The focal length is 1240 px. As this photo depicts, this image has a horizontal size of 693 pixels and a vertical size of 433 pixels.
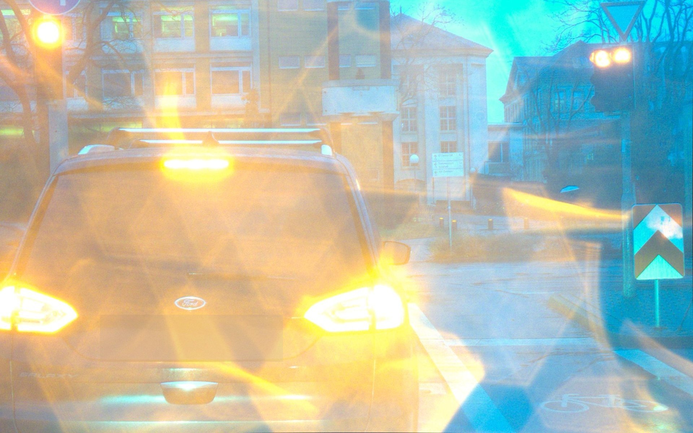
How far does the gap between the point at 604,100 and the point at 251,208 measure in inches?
329

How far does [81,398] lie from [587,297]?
8608mm

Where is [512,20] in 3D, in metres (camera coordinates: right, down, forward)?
(2.13, -2.41, 15.66)

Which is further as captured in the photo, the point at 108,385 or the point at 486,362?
the point at 486,362

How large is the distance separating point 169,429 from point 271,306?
60cm

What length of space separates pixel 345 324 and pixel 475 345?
26.0 feet

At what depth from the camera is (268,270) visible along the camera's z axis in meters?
4.77

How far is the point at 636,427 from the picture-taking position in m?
12.3

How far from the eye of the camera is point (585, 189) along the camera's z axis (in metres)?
12.6

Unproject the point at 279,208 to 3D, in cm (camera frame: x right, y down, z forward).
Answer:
(-25, -1, 475)

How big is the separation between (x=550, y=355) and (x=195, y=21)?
4.97 m

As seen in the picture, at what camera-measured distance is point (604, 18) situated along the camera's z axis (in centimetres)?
1547

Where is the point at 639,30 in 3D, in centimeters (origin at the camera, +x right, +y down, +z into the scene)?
(367, -224, 1538)

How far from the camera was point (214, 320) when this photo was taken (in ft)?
15.5

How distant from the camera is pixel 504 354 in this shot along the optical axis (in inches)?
495

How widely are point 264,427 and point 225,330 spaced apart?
40 centimetres

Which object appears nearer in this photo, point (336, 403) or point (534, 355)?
point (336, 403)

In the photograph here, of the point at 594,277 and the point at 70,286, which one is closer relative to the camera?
the point at 70,286

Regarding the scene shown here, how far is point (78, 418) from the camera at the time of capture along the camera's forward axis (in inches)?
184

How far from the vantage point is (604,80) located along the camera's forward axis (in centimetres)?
1246

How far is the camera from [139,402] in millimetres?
4686
